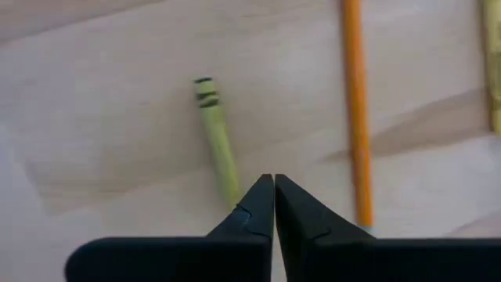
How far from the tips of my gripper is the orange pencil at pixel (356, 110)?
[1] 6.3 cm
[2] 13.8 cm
1
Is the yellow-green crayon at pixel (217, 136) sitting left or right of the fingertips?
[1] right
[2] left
2
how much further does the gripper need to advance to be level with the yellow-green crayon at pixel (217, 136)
2.0 cm
